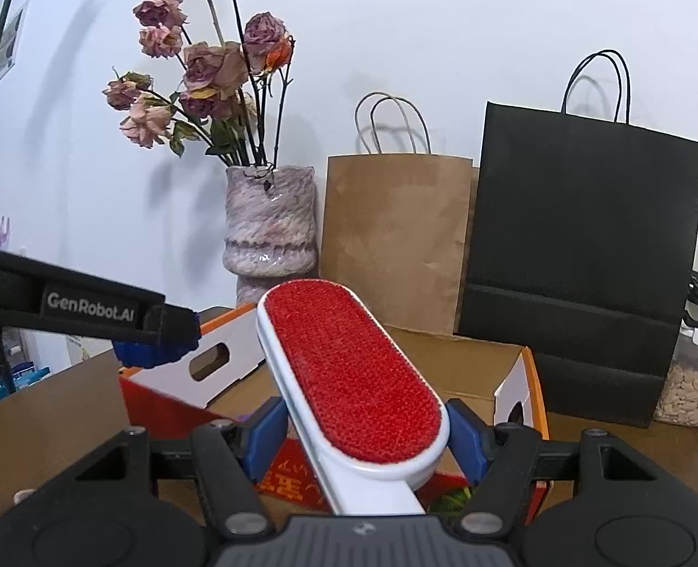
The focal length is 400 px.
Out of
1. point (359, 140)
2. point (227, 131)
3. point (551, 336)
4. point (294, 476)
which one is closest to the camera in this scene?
point (294, 476)

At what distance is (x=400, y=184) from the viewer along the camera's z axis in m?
0.481

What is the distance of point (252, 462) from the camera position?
89 mm

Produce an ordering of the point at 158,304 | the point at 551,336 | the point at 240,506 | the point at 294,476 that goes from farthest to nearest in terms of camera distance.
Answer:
the point at 551,336
the point at 294,476
the point at 158,304
the point at 240,506

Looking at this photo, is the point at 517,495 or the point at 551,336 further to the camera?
the point at 551,336

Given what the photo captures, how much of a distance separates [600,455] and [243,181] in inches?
19.52

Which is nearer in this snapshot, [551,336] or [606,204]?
[606,204]

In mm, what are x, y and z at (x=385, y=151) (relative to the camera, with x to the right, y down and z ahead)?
(50, -186, 541)

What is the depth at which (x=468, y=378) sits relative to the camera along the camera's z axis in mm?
417

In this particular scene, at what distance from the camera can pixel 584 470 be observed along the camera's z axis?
0.065 metres

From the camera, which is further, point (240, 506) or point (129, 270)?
point (129, 270)

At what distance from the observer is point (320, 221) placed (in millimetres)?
590

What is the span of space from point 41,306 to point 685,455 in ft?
1.675

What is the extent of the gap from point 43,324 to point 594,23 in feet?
2.016

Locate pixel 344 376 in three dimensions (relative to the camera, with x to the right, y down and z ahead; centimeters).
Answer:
(-0.2, 3.3, 13.9)

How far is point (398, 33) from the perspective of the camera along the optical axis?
49.2cm

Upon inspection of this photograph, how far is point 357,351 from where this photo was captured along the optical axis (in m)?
0.151

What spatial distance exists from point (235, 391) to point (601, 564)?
0.409 metres

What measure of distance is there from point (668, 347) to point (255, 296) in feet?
1.708

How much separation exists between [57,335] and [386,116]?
4.221ft

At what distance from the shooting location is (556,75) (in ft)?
1.369

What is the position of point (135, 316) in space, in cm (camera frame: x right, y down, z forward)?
(-7.2, 1.0, 12.1)

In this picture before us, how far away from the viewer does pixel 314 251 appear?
568 mm
